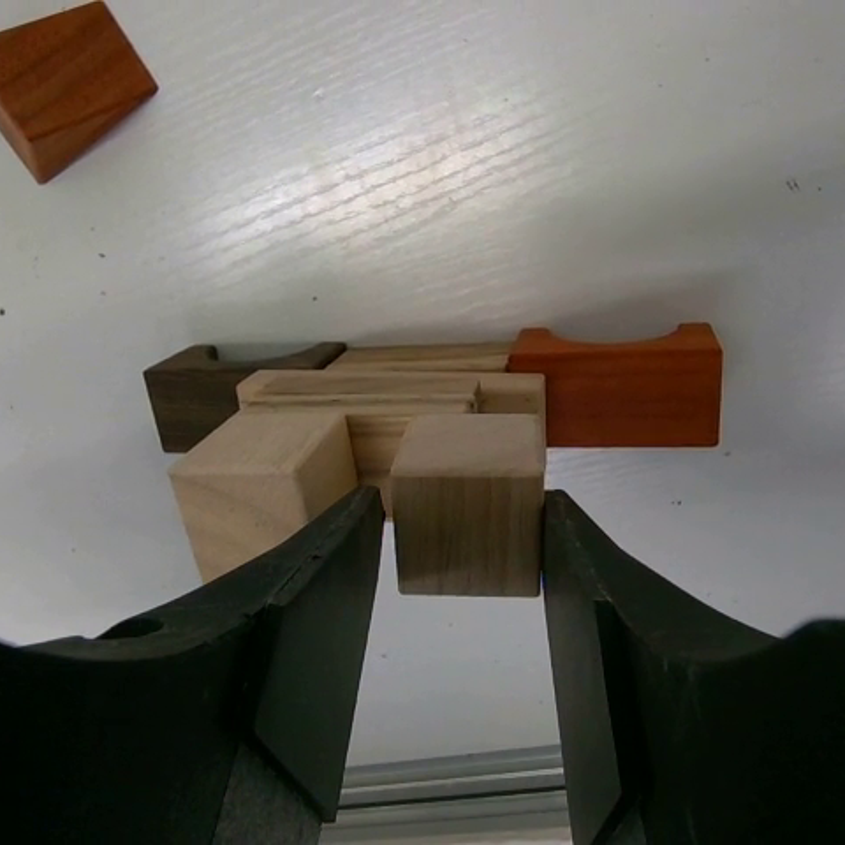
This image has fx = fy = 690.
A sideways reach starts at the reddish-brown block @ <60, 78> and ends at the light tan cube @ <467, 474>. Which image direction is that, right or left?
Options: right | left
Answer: right
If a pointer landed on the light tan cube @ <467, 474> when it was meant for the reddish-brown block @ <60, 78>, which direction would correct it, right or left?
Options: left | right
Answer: left
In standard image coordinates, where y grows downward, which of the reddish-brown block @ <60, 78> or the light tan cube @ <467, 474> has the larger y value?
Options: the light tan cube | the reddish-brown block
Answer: the light tan cube
